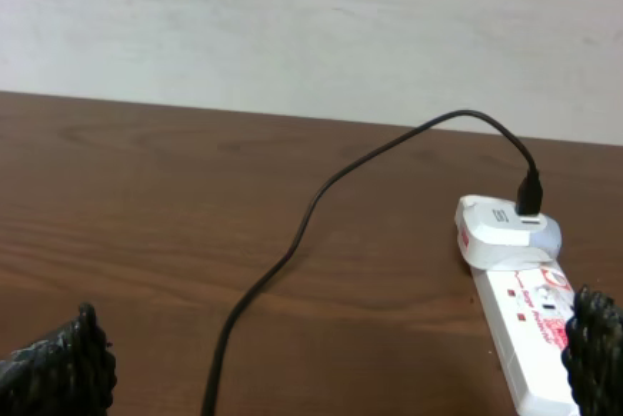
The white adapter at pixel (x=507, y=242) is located 10 in from the end effector's fingertips.
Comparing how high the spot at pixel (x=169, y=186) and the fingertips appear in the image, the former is higher.
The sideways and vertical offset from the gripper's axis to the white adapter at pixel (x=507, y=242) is 5 in to the right and 4 in down.
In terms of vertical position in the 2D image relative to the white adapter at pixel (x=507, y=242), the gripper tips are further down.
